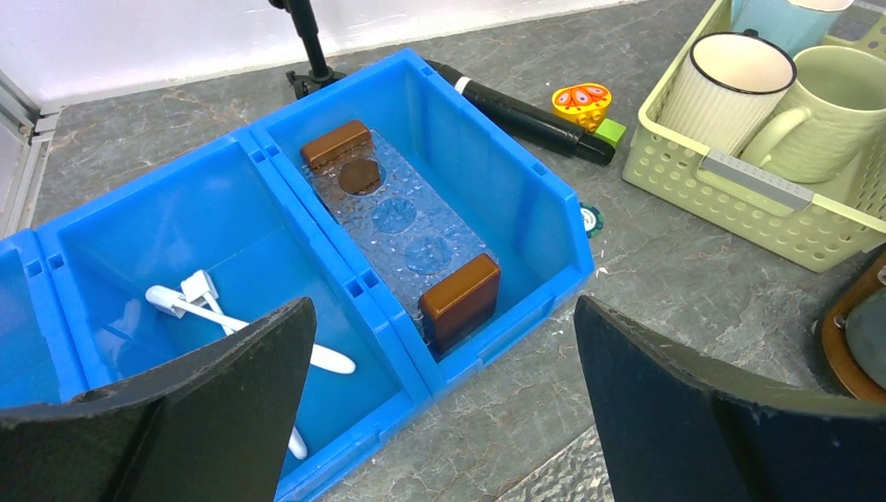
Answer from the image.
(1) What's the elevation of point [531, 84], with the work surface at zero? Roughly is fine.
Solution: approximately 0mm
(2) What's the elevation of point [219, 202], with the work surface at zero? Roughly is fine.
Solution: approximately 69mm
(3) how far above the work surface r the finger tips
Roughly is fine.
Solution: approximately 216mm
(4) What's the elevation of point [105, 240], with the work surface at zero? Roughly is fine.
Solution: approximately 87mm
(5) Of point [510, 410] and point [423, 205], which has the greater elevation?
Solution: point [423, 205]
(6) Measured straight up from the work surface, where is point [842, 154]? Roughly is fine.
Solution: approximately 44mm
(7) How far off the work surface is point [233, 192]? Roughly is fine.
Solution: approximately 72mm
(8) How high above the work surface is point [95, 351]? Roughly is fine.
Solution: approximately 113mm
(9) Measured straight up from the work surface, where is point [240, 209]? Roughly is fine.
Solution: approximately 52mm
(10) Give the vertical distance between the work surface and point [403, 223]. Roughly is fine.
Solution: approximately 70mm
